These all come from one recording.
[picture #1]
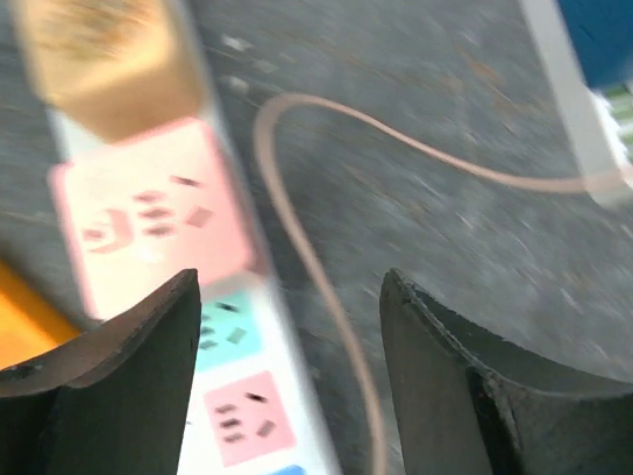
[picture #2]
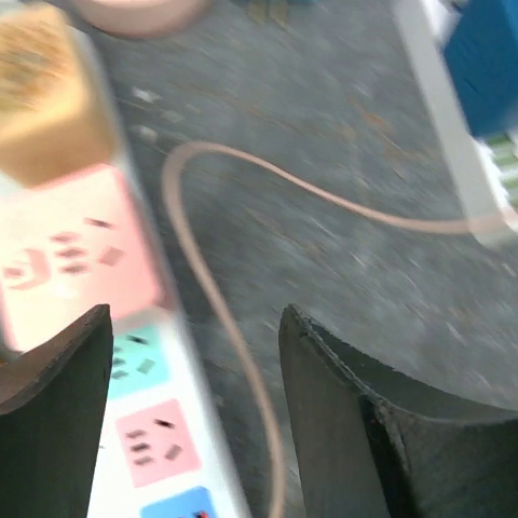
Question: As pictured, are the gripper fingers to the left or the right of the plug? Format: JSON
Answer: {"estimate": "right"}

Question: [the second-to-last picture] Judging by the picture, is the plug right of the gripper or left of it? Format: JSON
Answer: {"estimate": "left"}

